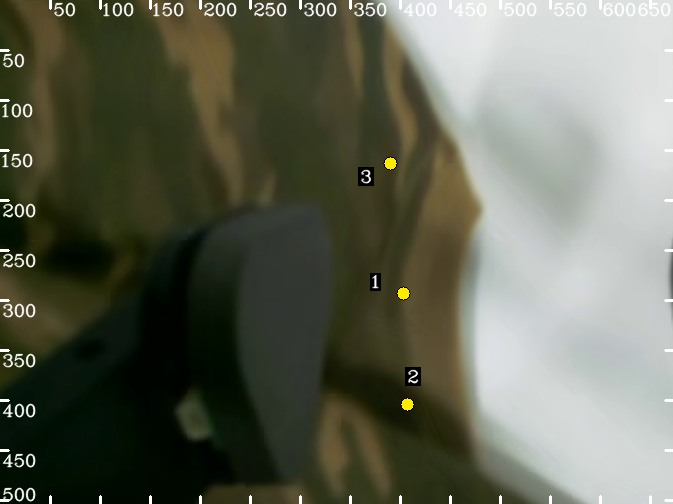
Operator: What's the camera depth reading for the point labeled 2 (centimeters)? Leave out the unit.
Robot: 22.1
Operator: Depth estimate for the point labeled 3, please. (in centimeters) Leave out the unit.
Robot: 22.6
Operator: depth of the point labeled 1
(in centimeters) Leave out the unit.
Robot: 22.3
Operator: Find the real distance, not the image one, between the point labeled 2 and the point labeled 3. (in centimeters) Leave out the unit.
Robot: 8.1
